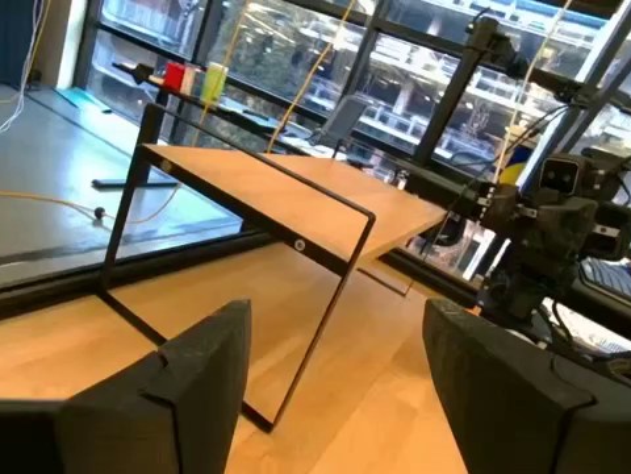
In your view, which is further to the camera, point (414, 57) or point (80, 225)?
point (414, 57)

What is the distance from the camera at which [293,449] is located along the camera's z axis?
0.314 m

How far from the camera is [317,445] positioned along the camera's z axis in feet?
1.074

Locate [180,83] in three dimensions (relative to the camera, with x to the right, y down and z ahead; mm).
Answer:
(-814, -923, 2518)

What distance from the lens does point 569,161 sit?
576mm

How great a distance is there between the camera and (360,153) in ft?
11.778

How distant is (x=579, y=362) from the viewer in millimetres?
682

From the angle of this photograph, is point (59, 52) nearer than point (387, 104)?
No

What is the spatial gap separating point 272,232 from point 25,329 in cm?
21.0

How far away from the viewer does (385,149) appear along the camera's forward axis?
3.612 metres

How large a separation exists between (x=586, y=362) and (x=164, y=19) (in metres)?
5.112

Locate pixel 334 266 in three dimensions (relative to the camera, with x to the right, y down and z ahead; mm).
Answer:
(12, 20, 283)

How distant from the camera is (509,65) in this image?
120.4cm

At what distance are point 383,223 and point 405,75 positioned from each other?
347.0cm

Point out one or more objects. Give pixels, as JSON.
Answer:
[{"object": "shelf", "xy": [297, 198]}]

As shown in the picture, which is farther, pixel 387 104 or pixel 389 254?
pixel 387 104

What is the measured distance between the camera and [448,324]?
91mm

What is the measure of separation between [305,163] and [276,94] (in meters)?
3.789
